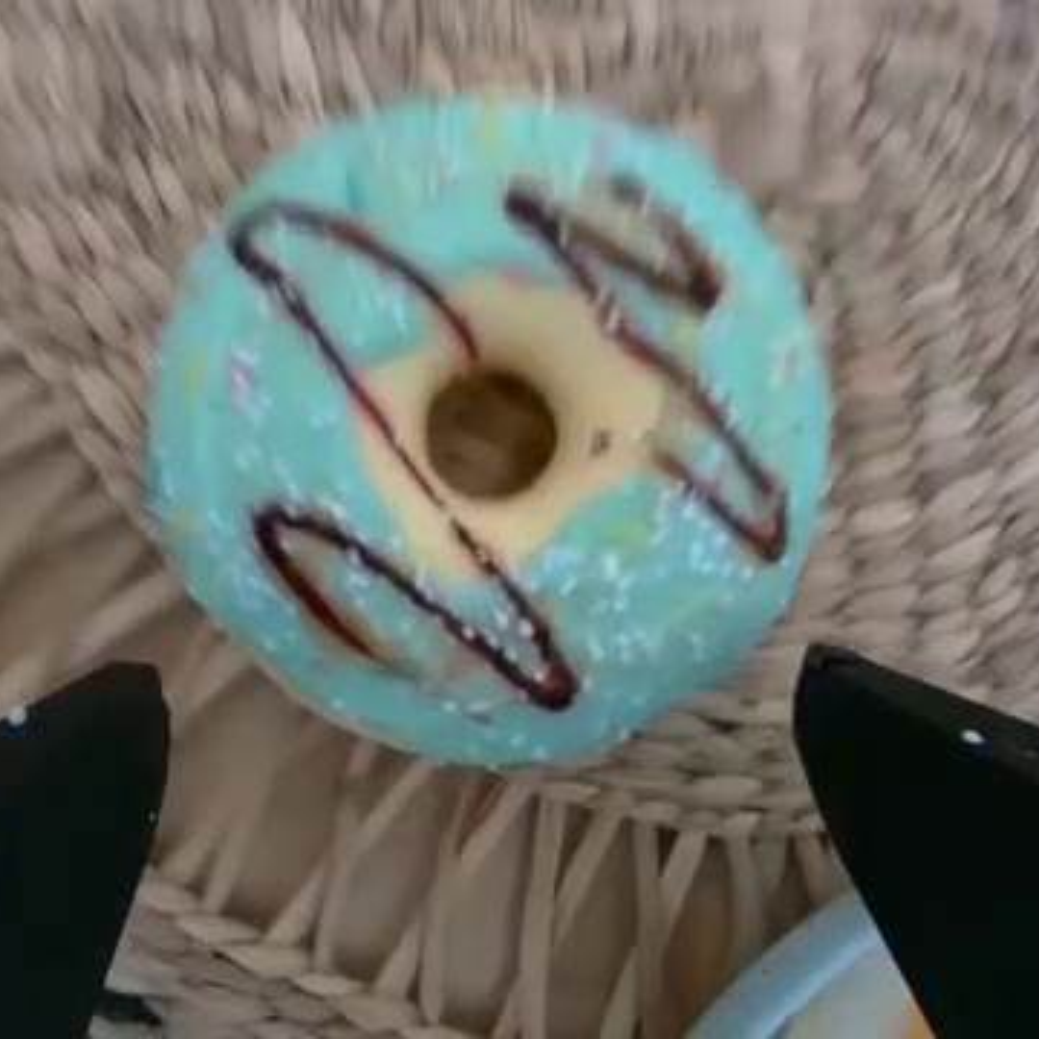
Looking at the picture, what's the actual width of the mint-green donut?
78 mm.

Quick one: depth of the mint-green donut?
108 mm.

